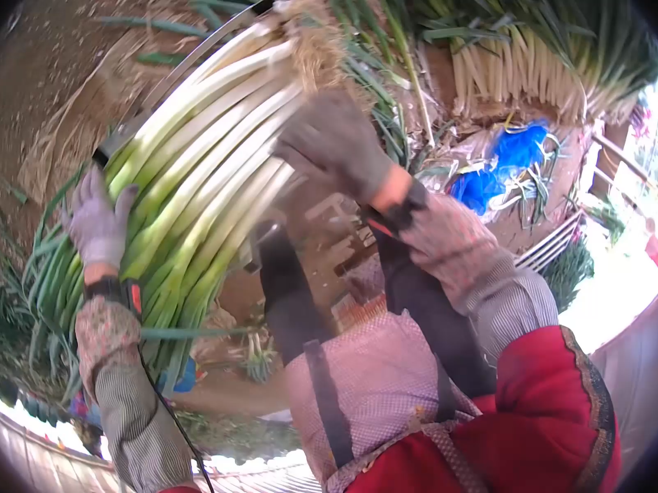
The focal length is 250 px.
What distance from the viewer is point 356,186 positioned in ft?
0.834

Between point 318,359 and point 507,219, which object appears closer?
point 318,359

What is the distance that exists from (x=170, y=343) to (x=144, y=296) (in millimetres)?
128

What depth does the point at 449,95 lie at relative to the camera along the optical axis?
0.709m

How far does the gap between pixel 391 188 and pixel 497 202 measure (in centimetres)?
134.0

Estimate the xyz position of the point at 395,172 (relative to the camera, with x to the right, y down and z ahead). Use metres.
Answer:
(0.076, -0.083, 0.269)

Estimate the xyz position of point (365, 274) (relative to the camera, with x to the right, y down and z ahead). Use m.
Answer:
(0.110, 0.084, 0.753)

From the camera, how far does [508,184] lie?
110.4cm

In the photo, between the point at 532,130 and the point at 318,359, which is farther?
the point at 532,130

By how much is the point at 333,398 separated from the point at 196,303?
290mm

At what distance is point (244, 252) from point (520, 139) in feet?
3.987

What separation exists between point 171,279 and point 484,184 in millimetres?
1224

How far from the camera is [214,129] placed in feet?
0.982

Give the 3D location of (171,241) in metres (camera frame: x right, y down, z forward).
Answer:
(-0.241, -0.006, 0.334)

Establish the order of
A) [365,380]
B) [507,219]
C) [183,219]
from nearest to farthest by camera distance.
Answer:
[183,219]
[365,380]
[507,219]

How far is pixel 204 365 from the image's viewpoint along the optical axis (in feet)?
4.656

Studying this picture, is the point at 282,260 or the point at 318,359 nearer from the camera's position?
the point at 318,359

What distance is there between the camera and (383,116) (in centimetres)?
67.7

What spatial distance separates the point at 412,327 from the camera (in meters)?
0.388

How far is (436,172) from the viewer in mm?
920

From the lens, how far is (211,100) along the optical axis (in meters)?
0.271

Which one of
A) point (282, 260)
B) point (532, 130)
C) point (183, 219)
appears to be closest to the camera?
point (183, 219)

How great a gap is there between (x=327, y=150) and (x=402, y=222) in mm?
115
